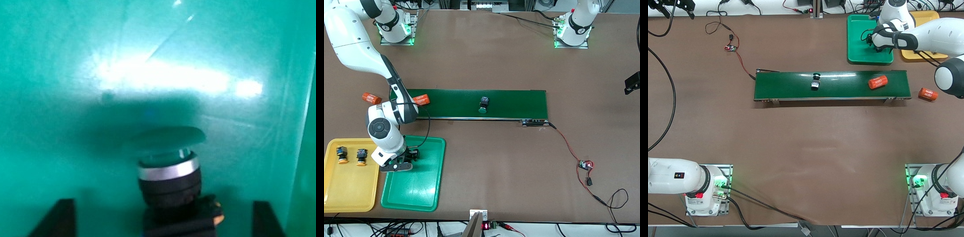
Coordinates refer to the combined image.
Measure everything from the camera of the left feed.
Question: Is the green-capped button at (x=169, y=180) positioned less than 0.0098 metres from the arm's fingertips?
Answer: no

